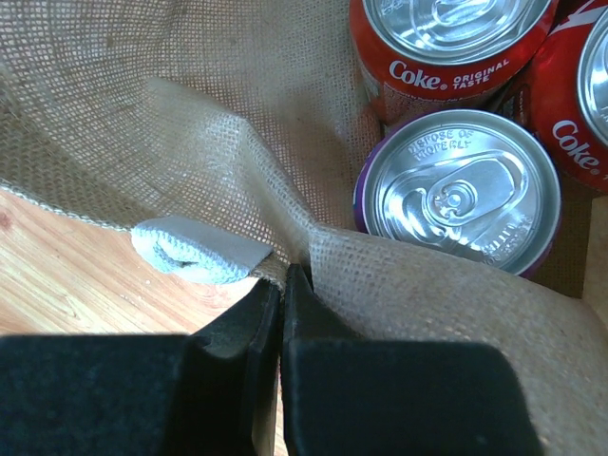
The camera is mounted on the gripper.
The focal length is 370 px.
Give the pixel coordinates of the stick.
No stick in view, so I can't say.
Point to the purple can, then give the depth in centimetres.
[461, 189], 11.1 centimeters
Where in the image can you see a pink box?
This image doesn't seem to have a pink box in it.
